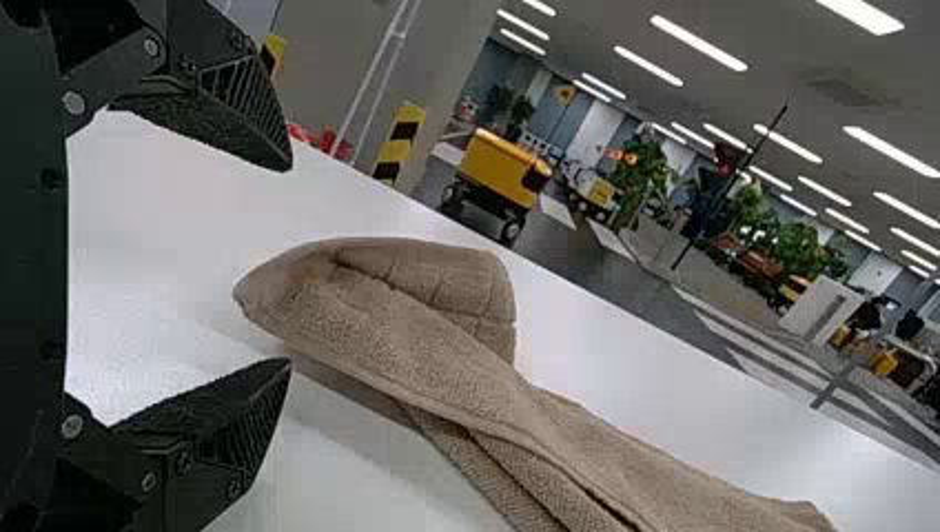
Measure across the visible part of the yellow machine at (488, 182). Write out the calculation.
Actual span ≈ 68.9 cm
Opposite edges: (459, 167), (532, 205)
Span in the image = √((532 - 459)² + (205 - 167)²) = 82 px
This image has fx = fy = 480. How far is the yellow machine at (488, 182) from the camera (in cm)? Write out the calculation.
Distance = focal length × actual span / span in the image = 480 × 68.9 / 82 = 403.3 cm
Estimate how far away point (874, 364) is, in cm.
720.9
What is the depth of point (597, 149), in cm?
793.9
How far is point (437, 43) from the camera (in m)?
1.886
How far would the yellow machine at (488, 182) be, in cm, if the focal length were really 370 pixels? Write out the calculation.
Distance = focal length × actual span / span in the image = 370 × 68.9 / 82 = 310.9 cm
